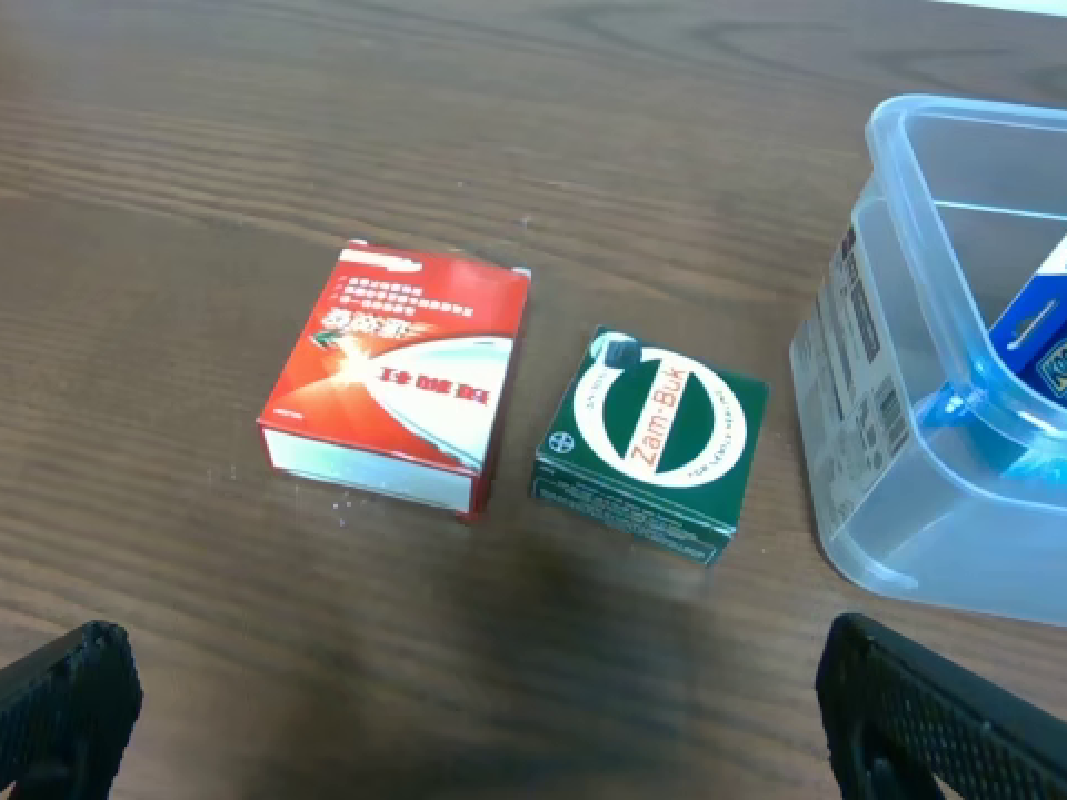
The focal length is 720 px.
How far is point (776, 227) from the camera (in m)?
0.335
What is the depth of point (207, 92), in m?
0.382
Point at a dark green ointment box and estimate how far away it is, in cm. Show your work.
Position in the image: (650, 436)
Edge pixels: (561, 405), (747, 479)
Apparent size = √((747 − 561)² + (479 − 405)²) = 200 px
Real size ≈ 6.1 cm
Depth = focal length × real size / apparent size = 720 × 6.1 / 200 = 22.0 cm
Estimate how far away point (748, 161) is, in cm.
36.7
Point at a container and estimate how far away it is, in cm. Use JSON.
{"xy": [952, 532], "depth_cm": 17.8}
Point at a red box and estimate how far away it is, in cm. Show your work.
Position in the image: (379, 418)
Edge pixels: (296, 346), (504, 395)
Apparent size = √((504 − 296)² + (395 − 346)²) = 214 px
Real size ≈ 7.0 cm
Depth = focal length × real size / apparent size = 720 × 7.0 / 214 = 23.6 cm
